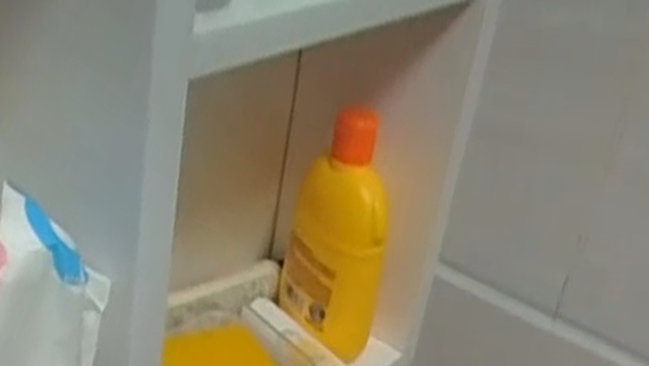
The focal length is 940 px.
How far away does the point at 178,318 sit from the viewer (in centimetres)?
49.3

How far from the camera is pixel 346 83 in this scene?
474 millimetres

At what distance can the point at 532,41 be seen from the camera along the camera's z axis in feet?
1.56

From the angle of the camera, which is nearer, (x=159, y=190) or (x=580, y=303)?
(x=159, y=190)

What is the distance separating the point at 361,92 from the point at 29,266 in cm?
25.9

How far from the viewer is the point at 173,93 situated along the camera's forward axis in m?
0.28

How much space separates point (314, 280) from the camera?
50.5 cm

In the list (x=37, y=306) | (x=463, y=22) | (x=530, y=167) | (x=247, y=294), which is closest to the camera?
(x=37, y=306)

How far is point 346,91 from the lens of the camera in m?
0.49

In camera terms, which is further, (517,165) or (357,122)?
(517,165)

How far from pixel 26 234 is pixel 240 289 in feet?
0.83

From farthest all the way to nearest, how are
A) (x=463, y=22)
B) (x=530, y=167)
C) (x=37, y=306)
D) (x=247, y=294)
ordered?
(x=530, y=167) → (x=247, y=294) → (x=463, y=22) → (x=37, y=306)

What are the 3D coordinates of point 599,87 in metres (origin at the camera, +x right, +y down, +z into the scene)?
(0.144, -0.050, 0.489)

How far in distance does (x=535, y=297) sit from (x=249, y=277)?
189 mm

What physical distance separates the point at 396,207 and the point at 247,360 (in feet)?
0.67

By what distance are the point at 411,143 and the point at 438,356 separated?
0.495 feet

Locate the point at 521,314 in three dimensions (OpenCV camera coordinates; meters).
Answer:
(0.126, 0.084, 0.595)

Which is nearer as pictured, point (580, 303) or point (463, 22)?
point (463, 22)

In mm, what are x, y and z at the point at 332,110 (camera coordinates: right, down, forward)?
(4, -39, 514)

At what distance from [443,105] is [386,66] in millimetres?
85

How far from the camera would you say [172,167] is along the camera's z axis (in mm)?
295

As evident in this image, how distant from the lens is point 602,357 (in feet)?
1.89

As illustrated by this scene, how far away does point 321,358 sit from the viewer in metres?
0.48
